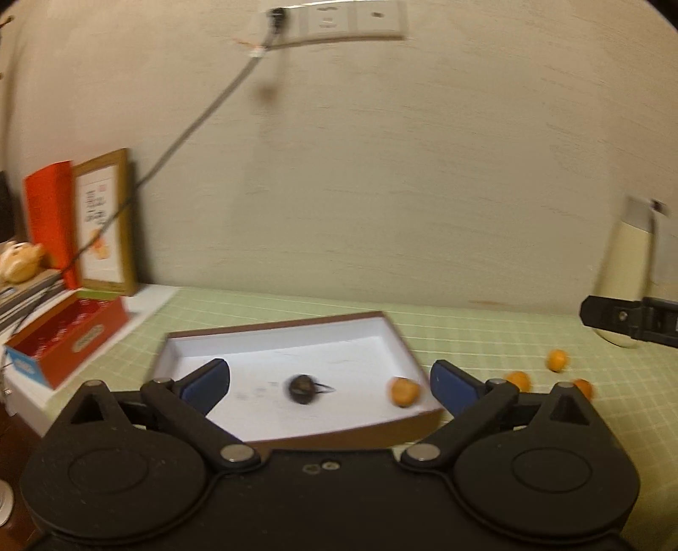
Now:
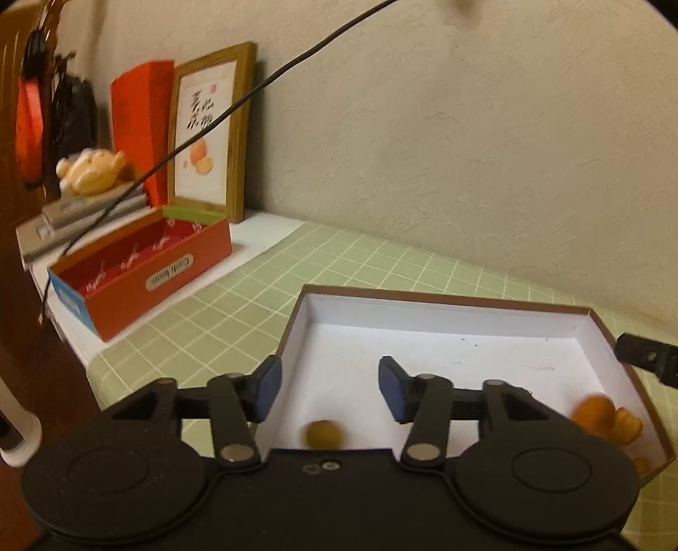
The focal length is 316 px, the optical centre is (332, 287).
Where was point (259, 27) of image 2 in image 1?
[130, 131]
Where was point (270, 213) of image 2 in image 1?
[155, 284]
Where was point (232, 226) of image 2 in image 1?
[128, 299]
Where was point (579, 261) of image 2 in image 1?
[391, 275]
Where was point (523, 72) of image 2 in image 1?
[316, 140]
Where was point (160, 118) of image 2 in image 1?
[66, 212]
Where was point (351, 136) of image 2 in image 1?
[202, 216]
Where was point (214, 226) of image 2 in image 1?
[115, 300]
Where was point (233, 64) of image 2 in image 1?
[114, 167]
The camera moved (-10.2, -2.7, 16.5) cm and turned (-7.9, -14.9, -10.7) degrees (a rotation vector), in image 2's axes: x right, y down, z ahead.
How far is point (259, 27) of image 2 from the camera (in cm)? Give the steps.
Same point in image 1: (130, 131)
Lens distortion: too large to triangulate
Depth: about 42.8 cm
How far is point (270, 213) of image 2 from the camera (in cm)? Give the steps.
Same point in image 1: (155, 284)
Lens distortion: too large to triangulate
Depth: about 60.0 cm
